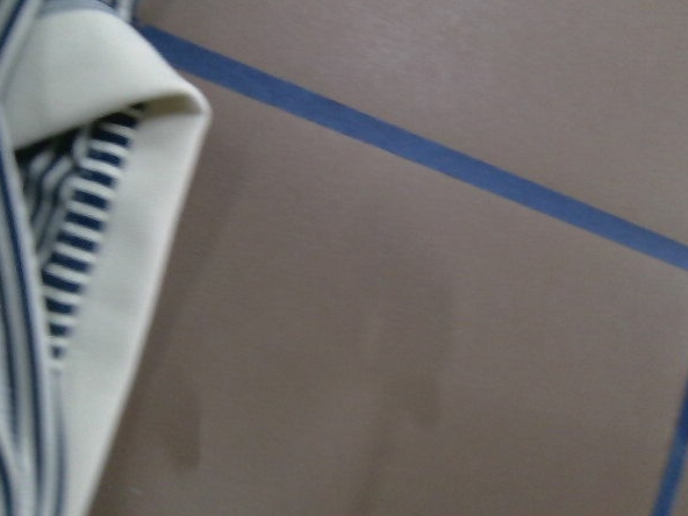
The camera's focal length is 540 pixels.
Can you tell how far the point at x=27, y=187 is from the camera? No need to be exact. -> 15 centimetres
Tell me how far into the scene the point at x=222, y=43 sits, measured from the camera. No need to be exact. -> 17 centimetres
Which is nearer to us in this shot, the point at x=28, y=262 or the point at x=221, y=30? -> the point at x=28, y=262
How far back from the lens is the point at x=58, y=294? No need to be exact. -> 15 centimetres
